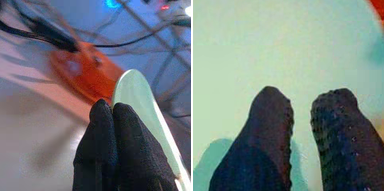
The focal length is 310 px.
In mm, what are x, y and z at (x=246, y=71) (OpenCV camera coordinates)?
(-21, -12, 152)

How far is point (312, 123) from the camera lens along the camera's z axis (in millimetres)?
99

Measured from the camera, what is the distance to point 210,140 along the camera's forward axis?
135mm

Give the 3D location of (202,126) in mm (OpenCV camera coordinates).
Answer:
(-39, 14, 140)

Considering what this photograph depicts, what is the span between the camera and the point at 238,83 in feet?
0.494

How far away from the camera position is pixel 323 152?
0.080 m

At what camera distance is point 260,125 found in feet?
0.255

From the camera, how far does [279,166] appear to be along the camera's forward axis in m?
0.069

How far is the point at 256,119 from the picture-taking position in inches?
3.17

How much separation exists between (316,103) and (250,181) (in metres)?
0.041

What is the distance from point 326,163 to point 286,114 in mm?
19

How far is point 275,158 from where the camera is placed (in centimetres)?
6.9

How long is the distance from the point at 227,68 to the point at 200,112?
1.04 inches

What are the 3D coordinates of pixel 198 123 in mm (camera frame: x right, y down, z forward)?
(-42, 12, 142)

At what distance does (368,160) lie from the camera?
0.067m
